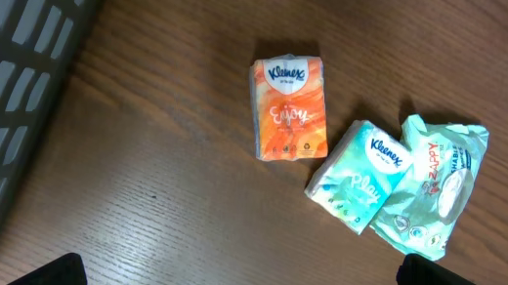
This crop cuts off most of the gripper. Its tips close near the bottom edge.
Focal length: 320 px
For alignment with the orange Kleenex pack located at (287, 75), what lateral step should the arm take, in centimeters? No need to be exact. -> 4 centimeters right
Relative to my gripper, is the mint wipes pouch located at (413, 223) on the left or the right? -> right
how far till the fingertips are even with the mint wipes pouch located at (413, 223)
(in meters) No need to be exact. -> approx. 0.13 meters
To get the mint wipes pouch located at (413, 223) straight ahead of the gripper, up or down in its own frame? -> down
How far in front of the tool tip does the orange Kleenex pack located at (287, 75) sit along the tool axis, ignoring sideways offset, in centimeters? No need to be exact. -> approx. 16 centimeters
